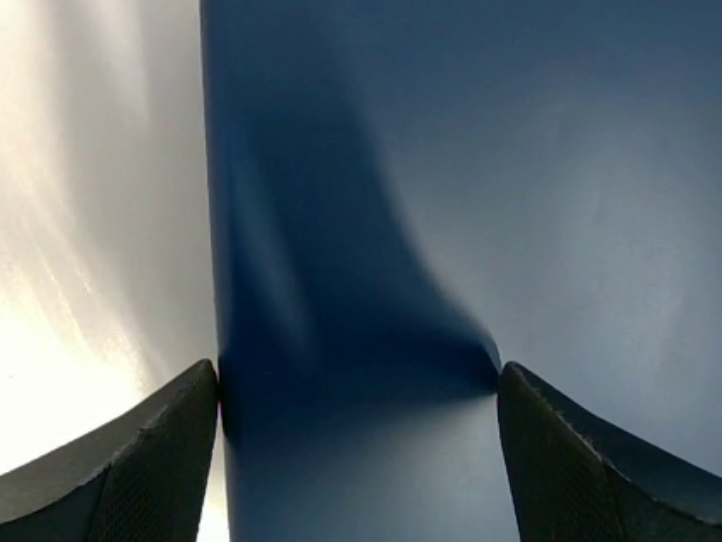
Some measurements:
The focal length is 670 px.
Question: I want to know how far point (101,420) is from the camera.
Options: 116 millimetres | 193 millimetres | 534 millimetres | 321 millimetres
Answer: 193 millimetres

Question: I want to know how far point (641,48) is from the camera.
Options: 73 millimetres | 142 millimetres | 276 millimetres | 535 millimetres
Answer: 142 millimetres

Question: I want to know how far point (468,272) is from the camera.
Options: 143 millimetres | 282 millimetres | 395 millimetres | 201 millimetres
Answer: 143 millimetres

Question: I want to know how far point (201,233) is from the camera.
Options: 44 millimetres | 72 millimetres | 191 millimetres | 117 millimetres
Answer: 191 millimetres

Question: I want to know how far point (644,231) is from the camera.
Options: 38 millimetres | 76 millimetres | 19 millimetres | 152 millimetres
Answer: 152 millimetres

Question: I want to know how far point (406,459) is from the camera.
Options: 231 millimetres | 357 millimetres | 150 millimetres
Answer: 150 millimetres

